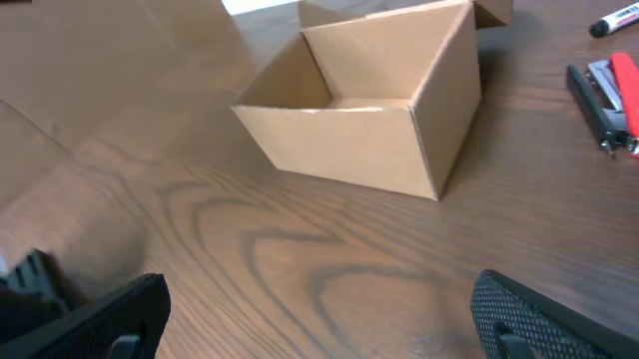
To reach the marker at pixel x=620, y=19, which way would the box at pixel x=391, y=135 need to slide across the image, right or left?
(A) right
(B) left
A
Which way must the box at pixel x=391, y=135 move to reach the red-and-black stapler at pixel x=606, y=93, left or right?
(A) left
(B) right
B
